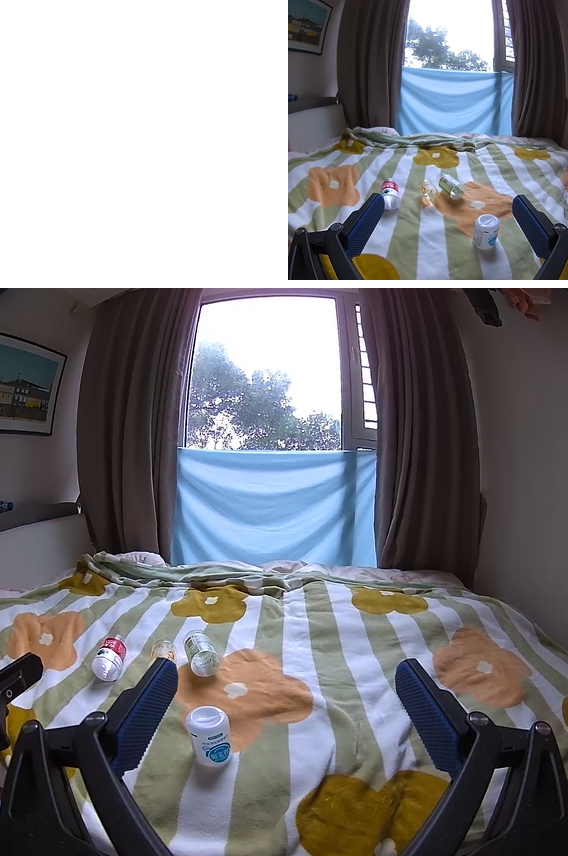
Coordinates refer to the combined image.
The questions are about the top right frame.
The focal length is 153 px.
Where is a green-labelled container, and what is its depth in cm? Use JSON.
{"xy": [451, 186], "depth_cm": 50.0}
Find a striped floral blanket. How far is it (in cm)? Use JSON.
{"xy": [424, 235], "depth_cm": 35.6}
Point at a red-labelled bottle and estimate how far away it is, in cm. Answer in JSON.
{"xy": [390, 194], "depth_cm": 43.2}
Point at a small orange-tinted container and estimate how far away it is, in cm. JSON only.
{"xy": [428, 192], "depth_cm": 47.8}
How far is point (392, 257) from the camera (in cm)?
27.2
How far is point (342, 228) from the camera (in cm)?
6.4
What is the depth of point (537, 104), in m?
1.176
